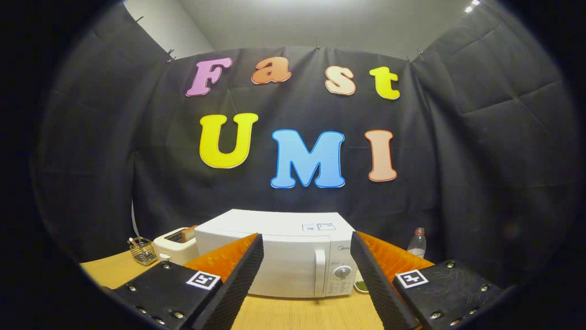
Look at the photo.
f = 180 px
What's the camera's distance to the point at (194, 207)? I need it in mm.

about 837 millimeters

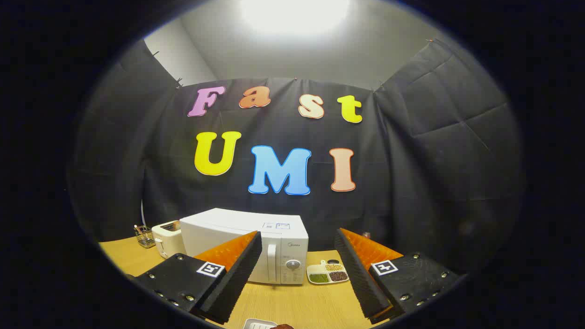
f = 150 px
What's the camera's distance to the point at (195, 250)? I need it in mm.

about 340 millimeters

